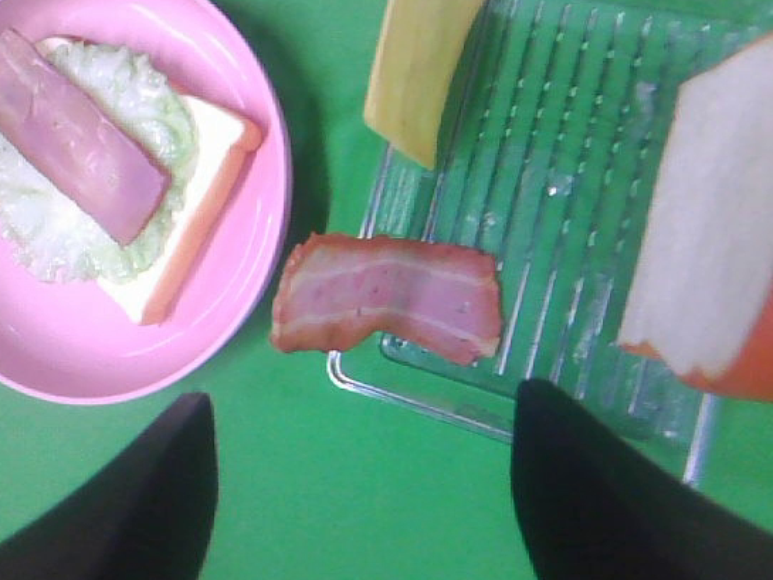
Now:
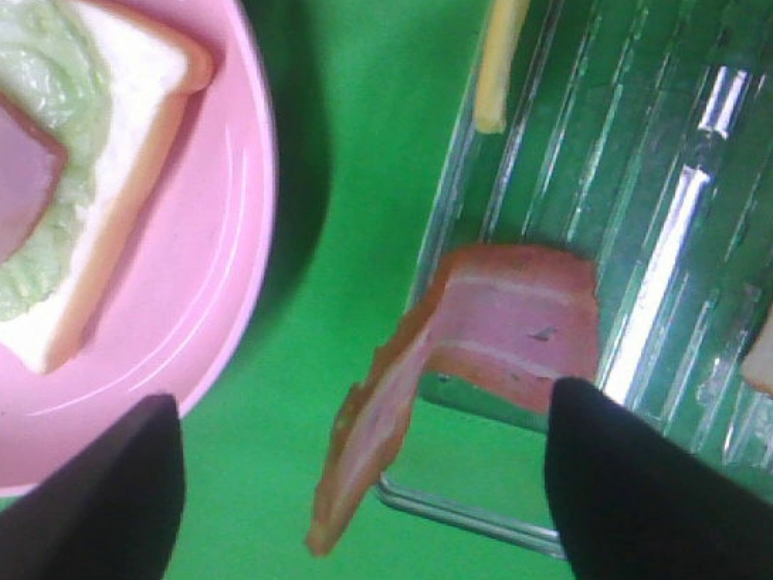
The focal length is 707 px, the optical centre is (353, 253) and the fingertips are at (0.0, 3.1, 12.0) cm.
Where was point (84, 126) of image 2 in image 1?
[183, 163]
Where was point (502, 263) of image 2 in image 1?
[432, 255]
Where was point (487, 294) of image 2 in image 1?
[424, 278]
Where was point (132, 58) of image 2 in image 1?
[214, 126]
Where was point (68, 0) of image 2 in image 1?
[182, 95]
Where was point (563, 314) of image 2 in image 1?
[476, 293]
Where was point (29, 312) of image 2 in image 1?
[136, 279]
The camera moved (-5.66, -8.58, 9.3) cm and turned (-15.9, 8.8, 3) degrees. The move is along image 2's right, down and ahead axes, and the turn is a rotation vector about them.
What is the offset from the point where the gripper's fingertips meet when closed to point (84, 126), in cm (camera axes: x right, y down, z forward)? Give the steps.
In image 1: (183, 163)
Lens distortion: small
Without the rotation = (183, 163) rotated by (15.9, -8.8, -3) degrees = (32, -47)
Parallax in y = -47 - 126 = -173 px
Pixels from centre = -47 - 253 = -300 px
Depth = (focal length × move down - pixels from centre × move ahead) / parallax = (707 × (-8.58) - (-300) × 9.3) / (-173) = (-6066.06 - (-2790)) / (-173) = -3276.06 / (-173) = 18.9 cm
Right of the camera = (x - centre x) × depth / focal length = (84 - 353) × 18.9 / 707 = -7.2 cm
Down from the camera = (y - centre y) × depth / focal length = (126 - 253) × 18.9 / 707 = -3.4 cm
From the fingertips = (right, down, depth) - fingertips = (-7.2, -3.4, 18.9) - (0.0, 3.1, 12.0) = (-7.2, -6.5, 6.9) cm
Between the fingers? no
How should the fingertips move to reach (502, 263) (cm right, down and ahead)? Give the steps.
In image 1: (432, 255)
Lens distortion: small
Without the rotation = (432, 255) rotated by (15.9, -8.8, -3) degrees = (318, 53)
Parallax in y = 53 - 263 = -210 px
Pixels from centre = 53 - 253 = -200 px
Depth = (focal length × move down - pixels from centre × move ahead) / parallax = (707 × (-8.58) - (-200) × 9.3) / (-210) = (-6066.06 - (-1860)) / (-210) = -4206.06 / (-210) = 20.0 cm
Right of the camera = (x - centre x) × depth / focal length = (502 - 353) × 20.0 / 707 = 4.2 cm
Down from the camera = (y - centre y) × depth / focal length = (263 - 253) × 20.0 / 707 = 0.3 cm
From the fingertips = (right, down, depth) - fingertips = (4.2, 0.3, 20.0) - (0.0, 3.1, 12.0) = (4.2, -2.8, 8.0) cm
Between the fingers? no
